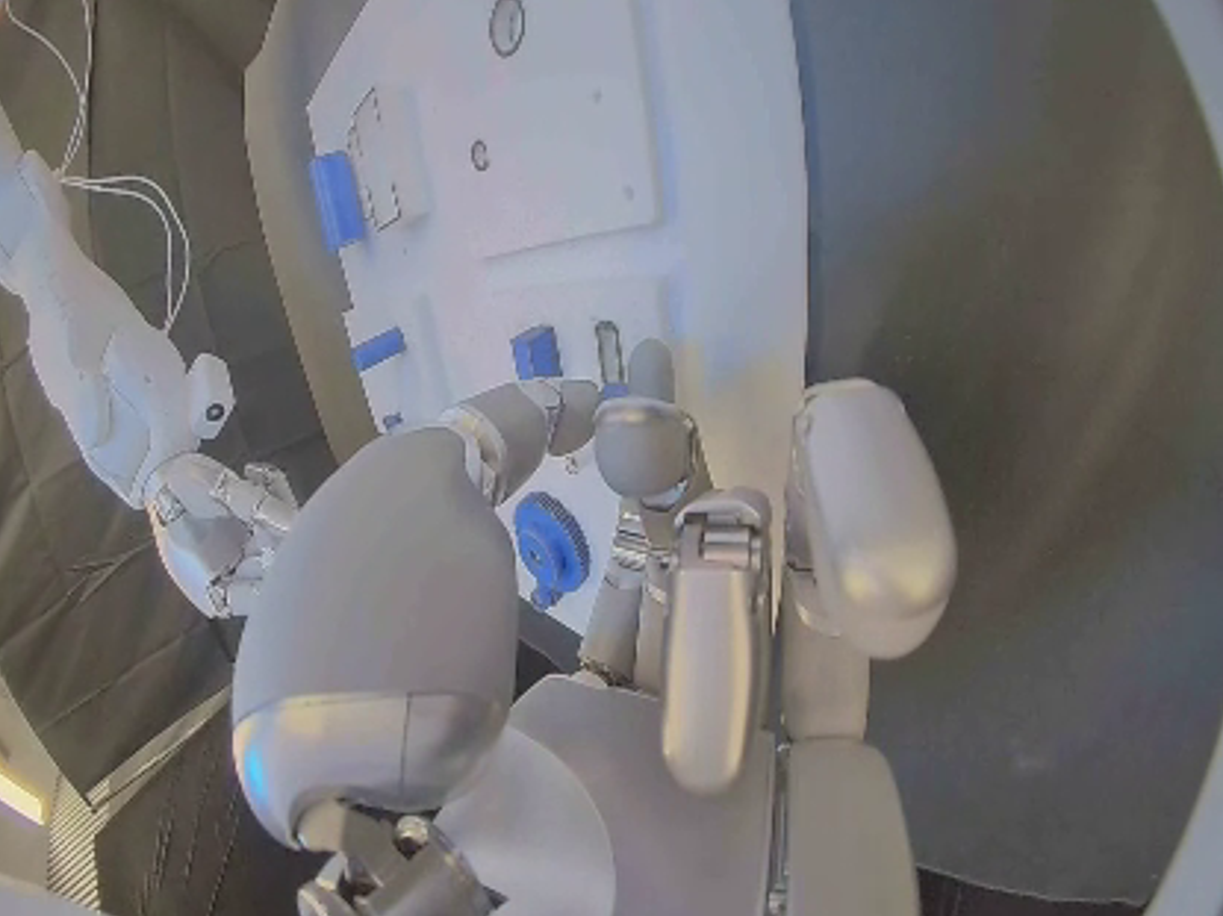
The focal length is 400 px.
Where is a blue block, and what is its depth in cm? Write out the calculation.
Pixel: (334, 184)
Edges: (326, 153), (348, 242)
Span in pixels = √((348 - 326)² + (242 - 153)²) = 92 px
Real span ≈ 6.2 cm
Depth = focal length · real span / span in pixels = 400 · 6.2 / 92 = 27.0 cm
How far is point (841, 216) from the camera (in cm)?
10.0
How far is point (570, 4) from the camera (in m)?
0.117
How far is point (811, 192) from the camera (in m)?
0.104
